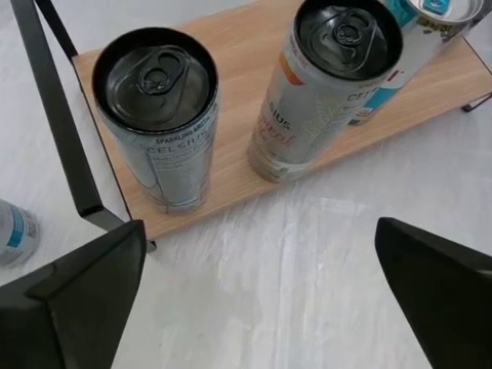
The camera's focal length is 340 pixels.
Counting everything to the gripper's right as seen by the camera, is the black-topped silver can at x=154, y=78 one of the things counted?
no
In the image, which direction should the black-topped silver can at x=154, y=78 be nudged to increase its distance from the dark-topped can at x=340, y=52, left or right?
left
